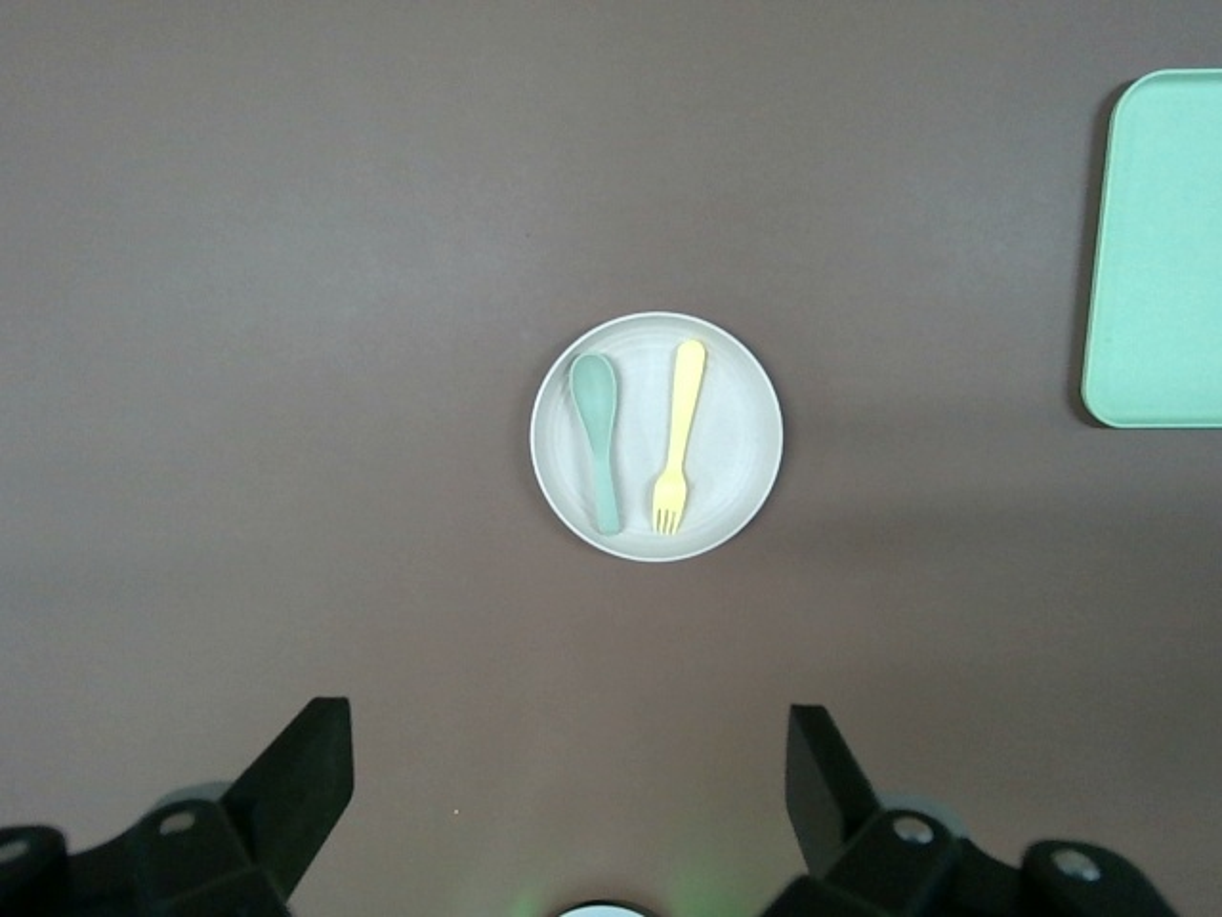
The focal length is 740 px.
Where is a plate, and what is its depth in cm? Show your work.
Pixel: (736, 434)
Opposite edges: (529, 437), (781, 437)
Size in the image = 781 − 529 = 252 px
Real size ≈ 20.1 cm
Distance = focal length × real size ÷ size in the image = 740 × 20.1 ÷ 252 = 59.0 cm
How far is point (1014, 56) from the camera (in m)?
0.550
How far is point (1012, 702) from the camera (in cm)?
63.3
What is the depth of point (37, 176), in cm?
57.6
